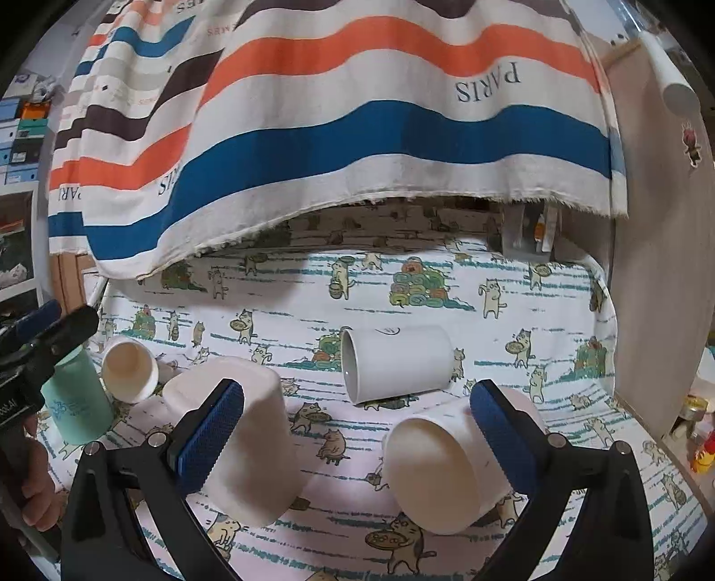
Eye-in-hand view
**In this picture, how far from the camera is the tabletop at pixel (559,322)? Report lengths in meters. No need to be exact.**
The camera is 0.31 meters from the tabletop at pixel (559,322).

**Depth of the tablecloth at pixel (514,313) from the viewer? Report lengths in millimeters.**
The tablecloth at pixel (514,313) sits about 322 millimeters away.

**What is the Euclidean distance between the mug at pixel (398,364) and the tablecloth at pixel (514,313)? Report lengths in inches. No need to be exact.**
The distance is about 7 inches.

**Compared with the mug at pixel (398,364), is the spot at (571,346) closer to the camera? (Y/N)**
N.

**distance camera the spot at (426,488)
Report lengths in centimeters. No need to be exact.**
Depth: 15 centimeters.

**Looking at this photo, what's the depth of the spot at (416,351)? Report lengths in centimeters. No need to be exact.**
About 28 centimeters.

